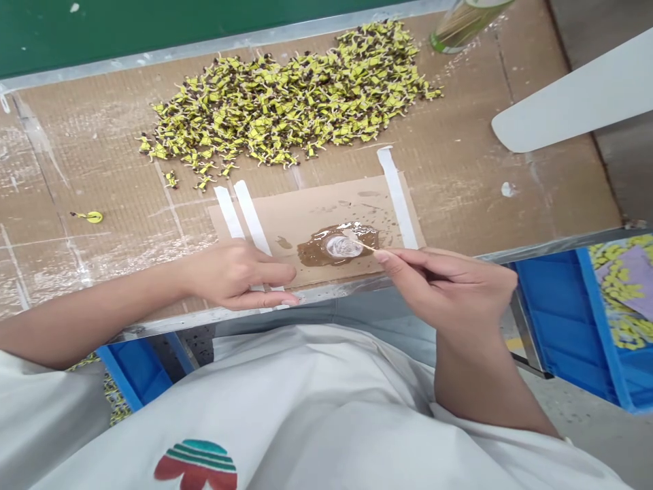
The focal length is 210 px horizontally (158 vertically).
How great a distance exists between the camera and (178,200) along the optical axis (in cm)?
21.8

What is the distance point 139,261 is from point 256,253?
0.520 feet

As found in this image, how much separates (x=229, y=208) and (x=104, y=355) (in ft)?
1.34

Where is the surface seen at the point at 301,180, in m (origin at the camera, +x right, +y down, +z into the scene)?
(-0.031, -0.103, 0.261)

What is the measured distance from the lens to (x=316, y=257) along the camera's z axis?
0.27 metres

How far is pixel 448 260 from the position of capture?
0.21 meters

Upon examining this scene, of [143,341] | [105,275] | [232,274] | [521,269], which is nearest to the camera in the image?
[232,274]

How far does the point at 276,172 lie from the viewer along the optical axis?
0.825ft

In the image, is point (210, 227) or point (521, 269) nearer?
point (210, 227)

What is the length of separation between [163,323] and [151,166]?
0.833 feet

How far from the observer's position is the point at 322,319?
0.40 m

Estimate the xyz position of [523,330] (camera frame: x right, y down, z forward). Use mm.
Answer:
(474, 284, 699)

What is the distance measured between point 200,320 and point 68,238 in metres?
0.21

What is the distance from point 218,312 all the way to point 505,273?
27.2 cm

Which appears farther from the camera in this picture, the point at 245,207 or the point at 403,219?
the point at 403,219

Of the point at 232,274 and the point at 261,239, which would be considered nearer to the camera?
the point at 232,274

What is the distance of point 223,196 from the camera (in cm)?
23.3

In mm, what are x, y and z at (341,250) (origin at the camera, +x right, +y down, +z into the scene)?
(13, 8, 241)

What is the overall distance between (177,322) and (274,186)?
25.3 centimetres

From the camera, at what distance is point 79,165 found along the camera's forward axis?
178 millimetres

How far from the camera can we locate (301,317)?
0.40 meters

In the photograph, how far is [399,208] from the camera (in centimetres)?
29.3

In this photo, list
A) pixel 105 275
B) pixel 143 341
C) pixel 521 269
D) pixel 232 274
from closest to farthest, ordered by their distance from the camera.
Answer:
pixel 232 274
pixel 105 275
pixel 143 341
pixel 521 269
